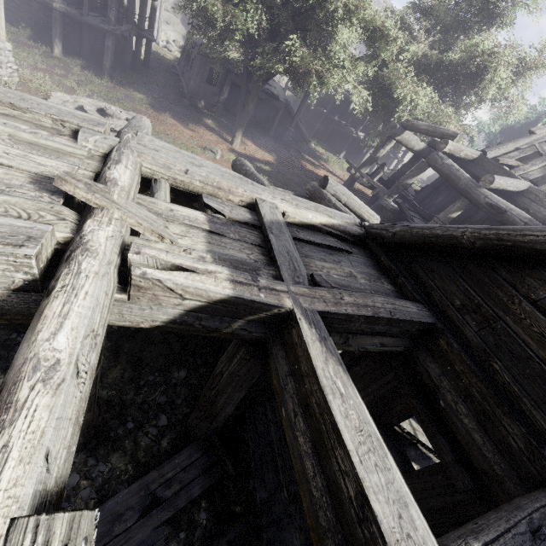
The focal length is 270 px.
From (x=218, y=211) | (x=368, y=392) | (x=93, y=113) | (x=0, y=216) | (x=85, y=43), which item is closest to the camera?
(x=0, y=216)

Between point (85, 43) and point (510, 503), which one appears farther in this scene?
point (85, 43)

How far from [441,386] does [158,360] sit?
5.20m

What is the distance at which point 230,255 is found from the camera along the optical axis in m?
3.28

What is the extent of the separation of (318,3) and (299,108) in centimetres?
1064

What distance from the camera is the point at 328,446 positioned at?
6.82ft

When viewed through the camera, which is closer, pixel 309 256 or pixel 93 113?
pixel 309 256

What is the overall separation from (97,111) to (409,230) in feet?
41.3

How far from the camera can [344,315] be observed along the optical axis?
3221mm

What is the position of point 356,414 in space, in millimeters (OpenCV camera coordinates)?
(664, 1126, 2178)

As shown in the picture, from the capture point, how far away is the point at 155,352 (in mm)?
5844

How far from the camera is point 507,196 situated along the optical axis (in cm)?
997

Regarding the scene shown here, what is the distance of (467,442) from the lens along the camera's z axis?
3.42m

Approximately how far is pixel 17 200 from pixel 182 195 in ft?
7.50

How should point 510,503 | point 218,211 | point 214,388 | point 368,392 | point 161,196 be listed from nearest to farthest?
point 510,503, point 161,196, point 218,211, point 214,388, point 368,392

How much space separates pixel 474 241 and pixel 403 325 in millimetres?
1467

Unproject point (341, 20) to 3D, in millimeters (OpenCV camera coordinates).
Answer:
(3135, -11546, 12461)

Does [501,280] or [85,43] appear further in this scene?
[85,43]

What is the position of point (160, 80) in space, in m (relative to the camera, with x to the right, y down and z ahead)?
(-8.17, -14.02, 19.89)

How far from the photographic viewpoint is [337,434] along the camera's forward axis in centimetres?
201

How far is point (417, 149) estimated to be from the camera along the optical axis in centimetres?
1262

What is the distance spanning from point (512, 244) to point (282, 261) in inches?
109

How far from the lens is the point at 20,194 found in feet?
7.84
